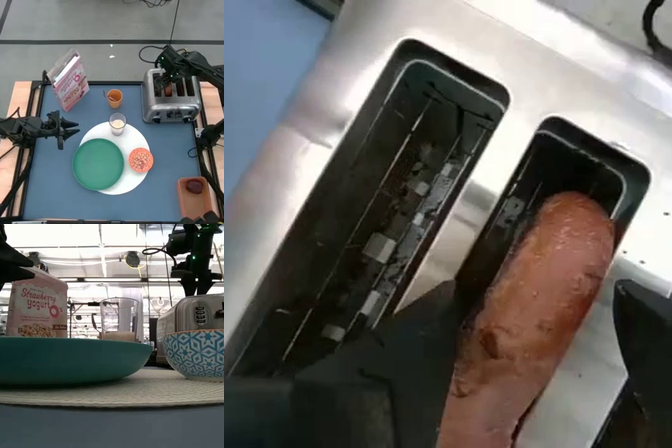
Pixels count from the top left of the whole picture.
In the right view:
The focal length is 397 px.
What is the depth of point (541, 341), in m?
0.108
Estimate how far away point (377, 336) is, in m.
0.070
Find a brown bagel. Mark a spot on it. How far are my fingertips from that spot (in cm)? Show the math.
Where the fingertips would meet: at (534, 291), depth: about 10.9 cm
Brown bagel: at (544, 286), depth: about 10.7 cm
Forward = object depth - fingertip depth = 10.7 - 10.9 = -0.2 cm
Right of the fingertips: about 0.2 cm
Down from the fingertips: about -0.2 cm
Total distance = sqrt(forward^2 + right^2 + down^2) = sqrt((-0.2)^2 + 0.2^2 + (-0.2)^2) = 0.3 cm
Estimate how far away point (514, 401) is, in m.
0.110
